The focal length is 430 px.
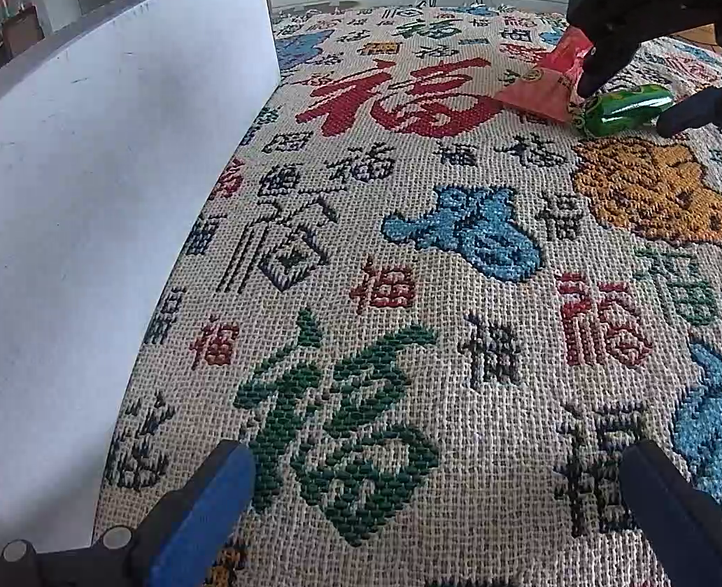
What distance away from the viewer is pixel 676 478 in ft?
0.230

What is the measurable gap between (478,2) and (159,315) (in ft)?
8.736

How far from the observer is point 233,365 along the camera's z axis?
0.137m

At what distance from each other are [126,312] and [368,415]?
94 millimetres

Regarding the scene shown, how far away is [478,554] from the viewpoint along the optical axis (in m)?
0.090

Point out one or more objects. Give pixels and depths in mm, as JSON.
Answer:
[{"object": "woven cloth", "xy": [499, 329], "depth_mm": 131}]

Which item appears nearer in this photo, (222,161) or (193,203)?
(193,203)

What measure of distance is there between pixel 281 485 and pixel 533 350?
3.36 inches

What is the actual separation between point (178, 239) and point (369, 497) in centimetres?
13.1

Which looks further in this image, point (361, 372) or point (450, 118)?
point (450, 118)

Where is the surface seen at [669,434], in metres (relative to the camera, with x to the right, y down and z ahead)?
(0.090, 0.041, 0.098)

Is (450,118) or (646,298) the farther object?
(450,118)

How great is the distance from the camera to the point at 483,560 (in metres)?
0.088

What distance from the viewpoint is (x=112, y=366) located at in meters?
0.129

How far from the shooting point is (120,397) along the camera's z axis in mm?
132

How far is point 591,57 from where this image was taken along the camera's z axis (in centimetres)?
17.3

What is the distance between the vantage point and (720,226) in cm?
14.7

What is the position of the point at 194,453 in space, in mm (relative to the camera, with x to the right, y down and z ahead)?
(-53, 47, 119)
